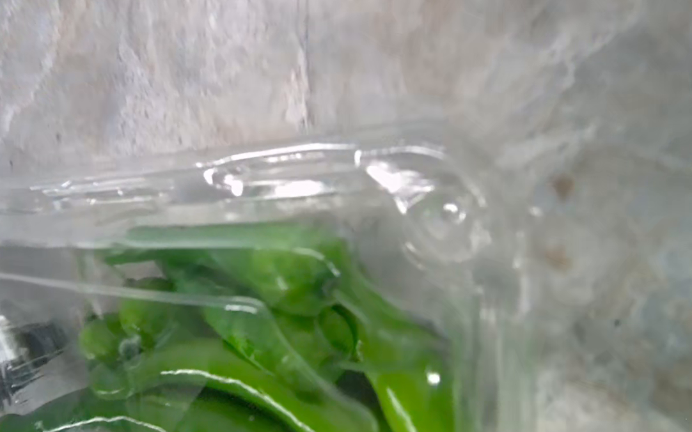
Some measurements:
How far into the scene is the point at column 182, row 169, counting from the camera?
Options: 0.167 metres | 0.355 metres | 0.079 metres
0.167 metres
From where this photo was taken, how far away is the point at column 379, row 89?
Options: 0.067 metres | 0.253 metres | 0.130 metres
0.130 metres
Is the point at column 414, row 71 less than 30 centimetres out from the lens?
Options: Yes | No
Yes
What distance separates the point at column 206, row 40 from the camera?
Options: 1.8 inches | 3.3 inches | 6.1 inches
6.1 inches
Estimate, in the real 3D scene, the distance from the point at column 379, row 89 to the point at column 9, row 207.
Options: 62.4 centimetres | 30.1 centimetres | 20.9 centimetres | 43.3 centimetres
20.9 centimetres
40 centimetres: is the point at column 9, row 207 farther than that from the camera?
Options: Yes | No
No
